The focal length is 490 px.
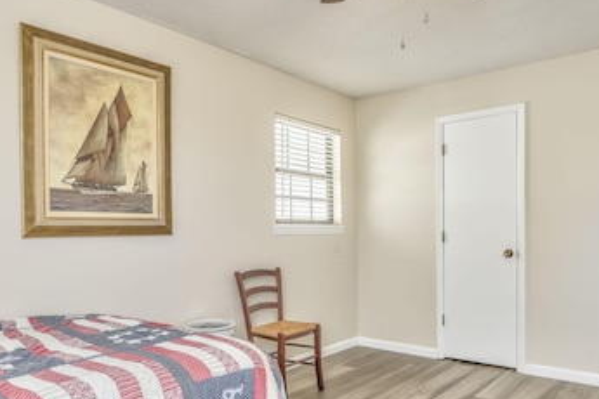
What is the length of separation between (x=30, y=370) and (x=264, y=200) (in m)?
2.43

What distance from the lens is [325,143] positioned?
4.55 m

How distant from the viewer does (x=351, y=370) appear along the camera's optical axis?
3.75 meters

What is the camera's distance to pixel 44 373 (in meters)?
1.39

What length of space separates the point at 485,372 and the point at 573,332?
712 mm

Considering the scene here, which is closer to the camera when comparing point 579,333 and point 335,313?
point 579,333

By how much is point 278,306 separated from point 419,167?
69.4 inches

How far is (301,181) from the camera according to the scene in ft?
13.9

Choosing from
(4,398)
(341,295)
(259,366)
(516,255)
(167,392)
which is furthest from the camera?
(341,295)

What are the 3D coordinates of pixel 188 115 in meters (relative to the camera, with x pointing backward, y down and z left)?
(-3.29, -0.52, 0.71)

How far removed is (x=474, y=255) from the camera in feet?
12.9

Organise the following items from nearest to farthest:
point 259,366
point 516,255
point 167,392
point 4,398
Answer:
1. point 4,398
2. point 167,392
3. point 259,366
4. point 516,255

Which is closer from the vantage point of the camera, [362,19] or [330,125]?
[362,19]

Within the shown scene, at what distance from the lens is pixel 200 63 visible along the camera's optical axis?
11.2 feet

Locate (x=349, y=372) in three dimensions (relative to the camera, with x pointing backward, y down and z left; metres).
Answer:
(-3.70, 1.37, -0.40)

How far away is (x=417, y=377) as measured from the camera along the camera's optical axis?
3539mm

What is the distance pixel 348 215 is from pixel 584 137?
2014 millimetres

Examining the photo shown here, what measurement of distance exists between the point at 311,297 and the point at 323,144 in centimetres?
140

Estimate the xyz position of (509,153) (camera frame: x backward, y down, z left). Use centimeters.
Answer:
(-382, -34, -165)

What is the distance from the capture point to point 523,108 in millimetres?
3778

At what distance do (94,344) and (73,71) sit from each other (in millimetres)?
1543

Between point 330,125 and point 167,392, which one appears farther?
point 330,125

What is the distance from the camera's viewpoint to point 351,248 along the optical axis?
460 cm
